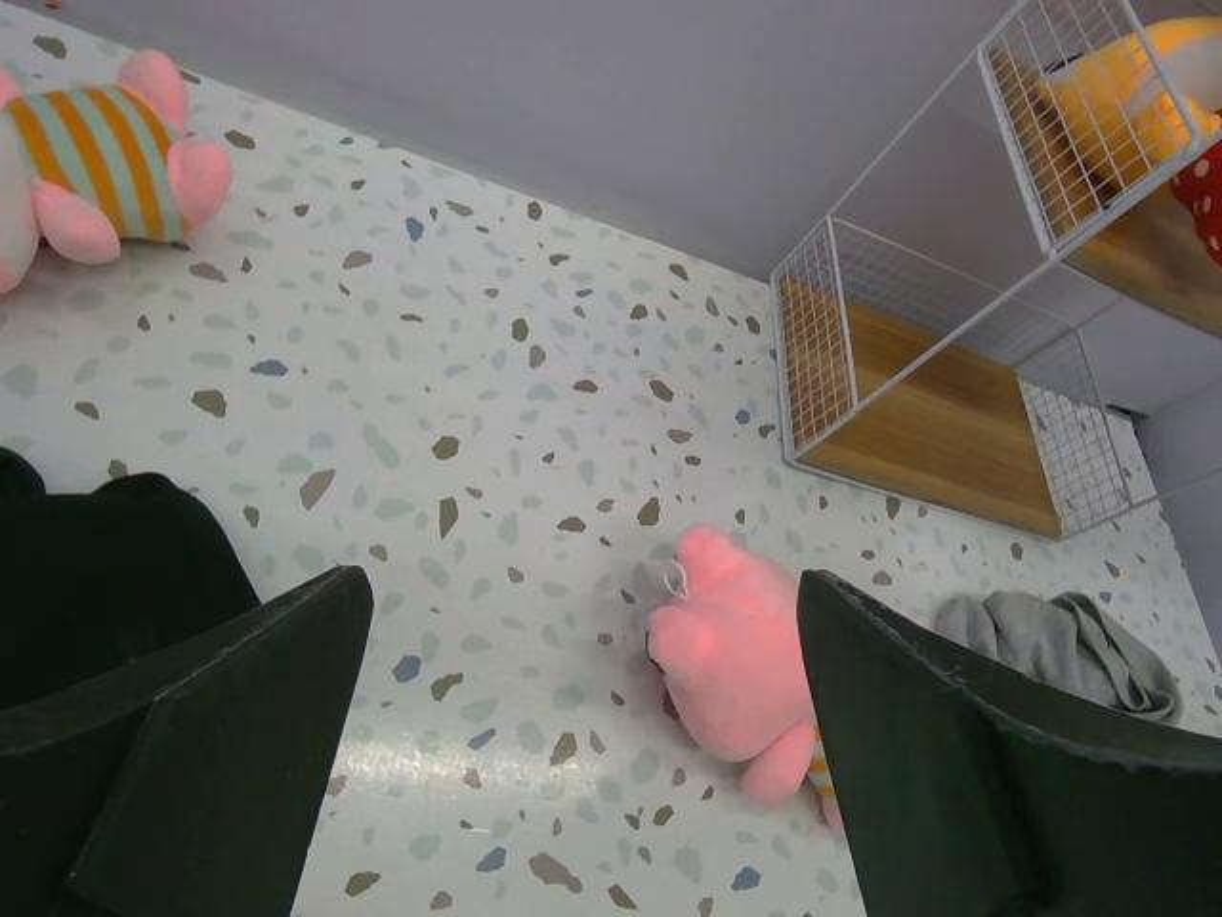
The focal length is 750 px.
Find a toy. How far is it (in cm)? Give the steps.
Location: (722, 640)
Edges: (706, 526), (756, 799)
Size in the image = sqrt((756 - 706)^2 + (799 - 526)^2) = 278 px
Actual size ≈ 15.3 cm
Depth = focal length * actual size / size in the image = 750 * 15.3 / 278 = 41.3 cm
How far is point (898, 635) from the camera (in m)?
0.104
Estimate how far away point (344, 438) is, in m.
0.430
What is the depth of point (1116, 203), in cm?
36.2
